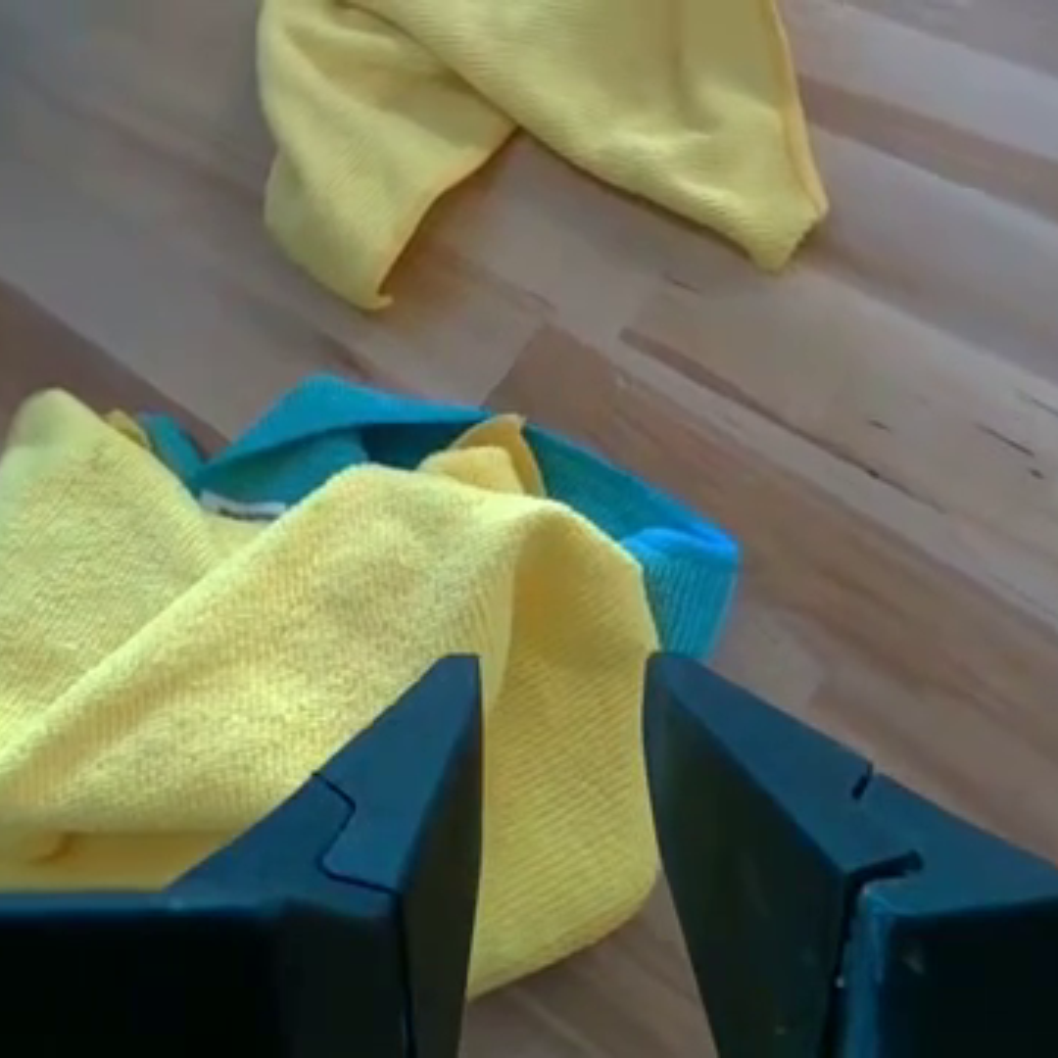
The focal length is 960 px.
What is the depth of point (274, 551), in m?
0.208
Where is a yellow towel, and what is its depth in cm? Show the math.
Pixel: (648, 83)
Edge pixels: (280, 154), (809, 154)
Span in pixels = 809 − 280 = 529 px
True span ≈ 15.6 cm
Depth = focal length × true span / span in pixels = 960 × 15.6 / 529 = 28.3 cm
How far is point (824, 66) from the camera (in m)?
0.289
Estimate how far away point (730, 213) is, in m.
0.267
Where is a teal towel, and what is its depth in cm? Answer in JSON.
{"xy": [339, 424], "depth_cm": 25.8}
